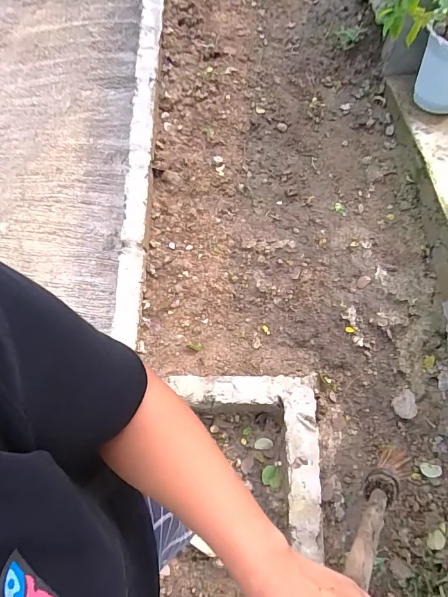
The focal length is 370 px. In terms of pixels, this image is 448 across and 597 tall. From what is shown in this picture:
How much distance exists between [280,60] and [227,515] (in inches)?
75.77

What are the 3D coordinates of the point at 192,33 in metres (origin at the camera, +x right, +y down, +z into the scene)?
(-0.135, -1.183, 1.778)

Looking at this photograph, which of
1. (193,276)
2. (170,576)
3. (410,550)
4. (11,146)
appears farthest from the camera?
(11,146)

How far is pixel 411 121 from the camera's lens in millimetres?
1475

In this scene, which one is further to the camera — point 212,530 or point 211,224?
point 211,224

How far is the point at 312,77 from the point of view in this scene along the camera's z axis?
173.2cm

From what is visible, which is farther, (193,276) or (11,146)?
(11,146)

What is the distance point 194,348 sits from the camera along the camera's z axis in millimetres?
1323

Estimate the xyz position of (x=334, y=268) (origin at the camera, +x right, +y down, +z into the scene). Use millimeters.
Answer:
(415, -104, 1366)

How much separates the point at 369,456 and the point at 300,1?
6.721ft

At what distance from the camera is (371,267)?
1.328 m

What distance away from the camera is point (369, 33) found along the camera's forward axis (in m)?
1.576

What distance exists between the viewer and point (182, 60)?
5.787 ft

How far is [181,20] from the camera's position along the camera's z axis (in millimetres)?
1750

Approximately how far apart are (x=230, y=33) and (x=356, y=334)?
148.3 centimetres

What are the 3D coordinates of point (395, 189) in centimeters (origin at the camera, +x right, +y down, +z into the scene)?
(67.8, -42.3, 146.2)

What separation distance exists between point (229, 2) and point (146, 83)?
2.154 feet

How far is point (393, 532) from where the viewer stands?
3.366ft

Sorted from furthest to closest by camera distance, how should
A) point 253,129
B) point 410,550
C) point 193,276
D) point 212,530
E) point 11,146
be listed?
point 11,146 > point 253,129 > point 193,276 > point 410,550 > point 212,530

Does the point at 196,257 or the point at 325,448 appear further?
the point at 196,257

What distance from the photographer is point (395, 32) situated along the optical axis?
52.87 inches

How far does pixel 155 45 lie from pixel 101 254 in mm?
893

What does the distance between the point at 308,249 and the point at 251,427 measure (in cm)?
69.9
